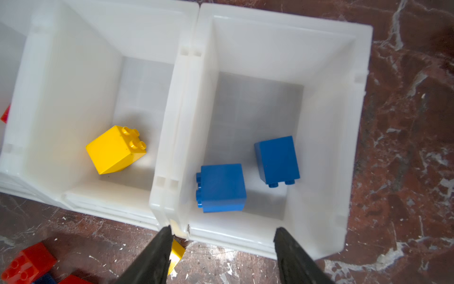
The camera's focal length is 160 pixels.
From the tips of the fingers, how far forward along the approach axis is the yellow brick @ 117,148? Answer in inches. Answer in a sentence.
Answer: Depth-wise, along the approach, the yellow brick @ 117,148 lies in front of the fingers by 3.2 inches.
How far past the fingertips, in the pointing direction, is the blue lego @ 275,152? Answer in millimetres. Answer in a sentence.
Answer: The gripper's remaining advance to be level with the blue lego @ 275,152 is 69 millimetres.
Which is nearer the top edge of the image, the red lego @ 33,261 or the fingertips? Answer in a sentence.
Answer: The fingertips are nearer the top of the image than the red lego @ 33,261.
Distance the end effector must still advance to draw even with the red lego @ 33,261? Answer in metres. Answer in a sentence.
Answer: Projected onto the approach axis, the distance from the fingertips to the red lego @ 33,261 comes to 0.045 metres.
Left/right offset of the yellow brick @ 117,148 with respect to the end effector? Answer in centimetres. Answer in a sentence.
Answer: To line the gripper up with the yellow brick @ 117,148, it needs to move 10.3 centimetres to the left.
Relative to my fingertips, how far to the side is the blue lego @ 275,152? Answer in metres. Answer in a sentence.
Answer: Lining my fingers up with the blue lego @ 275,152 takes a sideways move of 0.052 metres to the right.
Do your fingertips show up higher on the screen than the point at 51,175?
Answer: No.
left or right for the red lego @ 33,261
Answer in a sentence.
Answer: Relative to my fingers, the red lego @ 33,261 is on my left.
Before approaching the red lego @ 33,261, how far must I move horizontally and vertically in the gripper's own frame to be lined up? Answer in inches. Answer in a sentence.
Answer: It's 8.3 inches to the left and 4.2 inches down in the gripper's frame.
